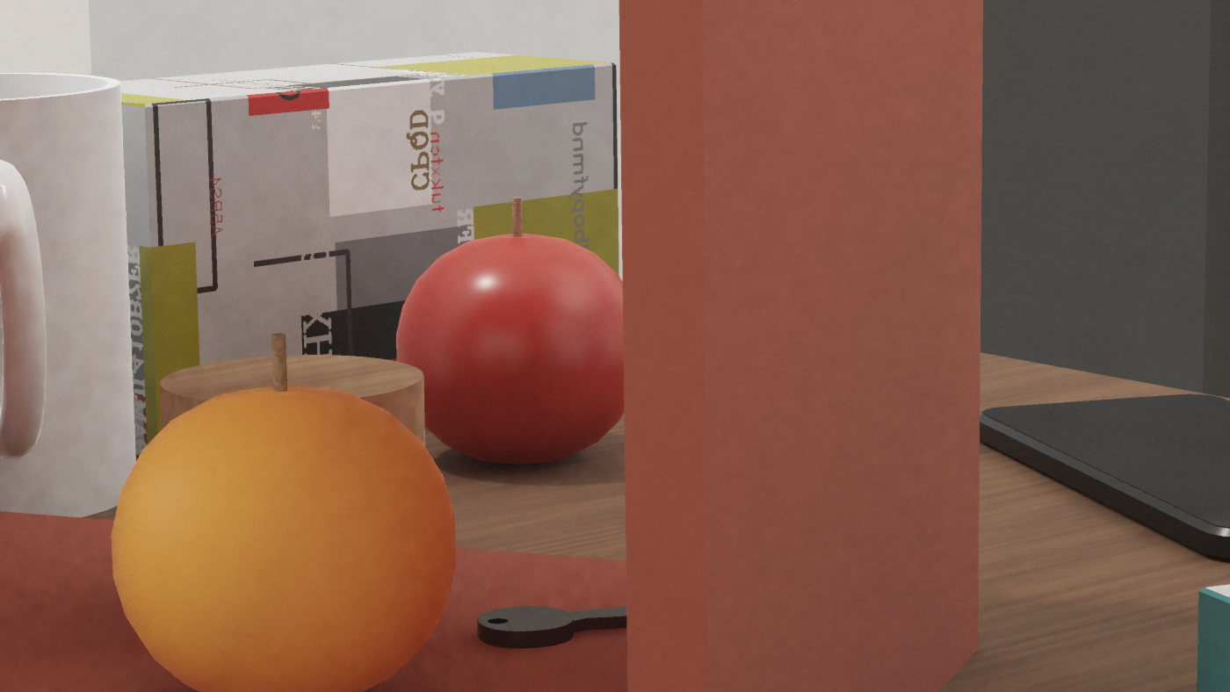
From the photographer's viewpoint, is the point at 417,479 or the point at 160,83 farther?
the point at 160,83

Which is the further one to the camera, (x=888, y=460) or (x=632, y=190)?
(x=888, y=460)

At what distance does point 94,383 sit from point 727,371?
1.063ft

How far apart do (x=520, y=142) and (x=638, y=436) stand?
1.425ft

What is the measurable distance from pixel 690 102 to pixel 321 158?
1.319 feet

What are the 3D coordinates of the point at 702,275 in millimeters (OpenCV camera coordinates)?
(13, -10, 450)

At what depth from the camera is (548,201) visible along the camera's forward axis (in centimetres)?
89.5

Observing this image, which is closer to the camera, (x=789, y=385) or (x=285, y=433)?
(x=789, y=385)

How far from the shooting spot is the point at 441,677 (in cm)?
56.3

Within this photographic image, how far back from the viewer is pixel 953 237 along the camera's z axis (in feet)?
1.93

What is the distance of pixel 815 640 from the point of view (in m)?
0.51

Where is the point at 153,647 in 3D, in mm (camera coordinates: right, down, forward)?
(-81, 53, 534)

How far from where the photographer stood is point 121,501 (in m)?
0.54

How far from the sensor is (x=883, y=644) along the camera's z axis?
0.56m

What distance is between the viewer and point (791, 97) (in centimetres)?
48.5

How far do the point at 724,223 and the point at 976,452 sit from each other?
172 millimetres

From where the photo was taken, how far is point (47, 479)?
0.74 m
